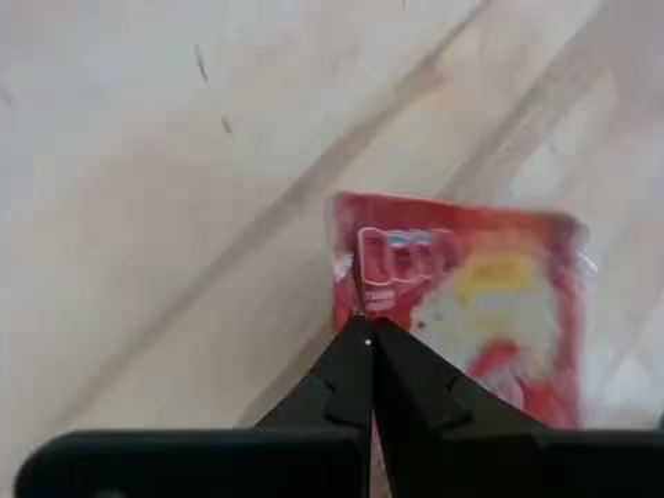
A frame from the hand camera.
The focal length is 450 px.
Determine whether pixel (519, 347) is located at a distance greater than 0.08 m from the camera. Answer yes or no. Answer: yes
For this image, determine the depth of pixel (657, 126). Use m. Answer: 0.257 m
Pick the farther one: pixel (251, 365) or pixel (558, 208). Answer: pixel (558, 208)
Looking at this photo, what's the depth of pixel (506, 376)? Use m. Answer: 0.184 m
